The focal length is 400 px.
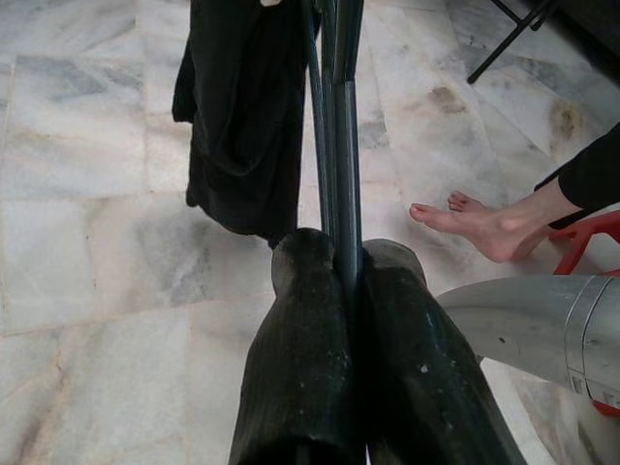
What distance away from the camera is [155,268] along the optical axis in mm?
763

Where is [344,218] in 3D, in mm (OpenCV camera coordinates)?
(7, -3, 81)

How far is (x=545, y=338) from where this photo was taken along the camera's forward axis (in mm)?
307

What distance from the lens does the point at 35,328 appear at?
681 millimetres

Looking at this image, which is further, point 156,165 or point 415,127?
point 415,127

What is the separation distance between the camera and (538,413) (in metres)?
0.890

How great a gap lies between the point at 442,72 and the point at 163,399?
43.75 inches

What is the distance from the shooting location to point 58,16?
910 mm

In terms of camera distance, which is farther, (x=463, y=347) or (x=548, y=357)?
(x=548, y=357)

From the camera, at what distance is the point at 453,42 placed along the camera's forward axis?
48.23 inches

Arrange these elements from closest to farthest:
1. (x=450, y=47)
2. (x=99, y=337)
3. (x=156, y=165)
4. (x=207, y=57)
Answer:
(x=207, y=57) < (x=99, y=337) < (x=156, y=165) < (x=450, y=47)

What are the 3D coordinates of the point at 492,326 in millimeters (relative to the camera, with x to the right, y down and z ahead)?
(164, 86, 356)

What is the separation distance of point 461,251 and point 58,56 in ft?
3.386

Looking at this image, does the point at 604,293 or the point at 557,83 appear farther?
the point at 557,83

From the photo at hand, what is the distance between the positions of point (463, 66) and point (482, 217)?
64.5 centimetres

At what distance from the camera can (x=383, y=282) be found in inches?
2.81

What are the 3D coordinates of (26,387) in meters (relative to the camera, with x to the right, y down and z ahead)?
(-0.473, 0.256, 0.650)

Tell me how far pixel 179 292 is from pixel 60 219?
0.878 feet

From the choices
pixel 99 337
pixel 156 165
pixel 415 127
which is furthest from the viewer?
pixel 415 127

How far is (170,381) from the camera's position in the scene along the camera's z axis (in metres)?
0.703

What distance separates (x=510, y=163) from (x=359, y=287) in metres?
1.182

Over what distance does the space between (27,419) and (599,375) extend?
0.781m

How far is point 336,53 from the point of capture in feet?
0.265
